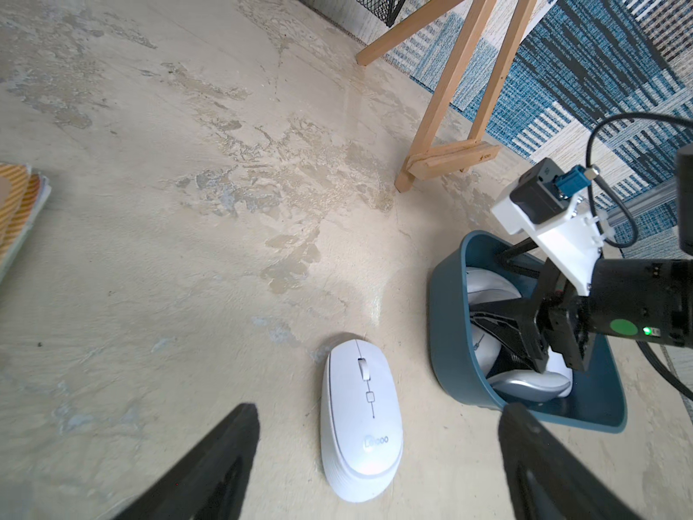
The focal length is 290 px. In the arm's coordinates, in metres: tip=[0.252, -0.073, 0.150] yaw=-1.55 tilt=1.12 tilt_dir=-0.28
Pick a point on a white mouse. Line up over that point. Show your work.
White mouse: pixel (361, 422)
Spot straight below the gripper: (274, 434)
Error right in the picture ≈ 0.047 m
Error up in the picture ≈ 0.007 m
Picture right, in the arm's axes = (cos(yaw), sin(yaw)) = (cos(-1.55), sin(-1.55)) = (0.021, -1.000)
Picture up, in the arm's axes = (-sin(yaw), cos(yaw)) = (1.000, 0.021)
Move = error right * picture right + error up * picture up = 0.047 * (0.021, -1.000) + 0.007 * (1.000, 0.021) = (0.008, -0.047) m
Goal = tip + move = (0.252, -0.073) + (0.008, -0.047) = (0.260, -0.120) m
Distance to move = sqrt(0.008^2 + (-0.047)^2) = 0.048 m
Lined up to begin with (within 0.02 m)? 0.048 >= 0.02, so no
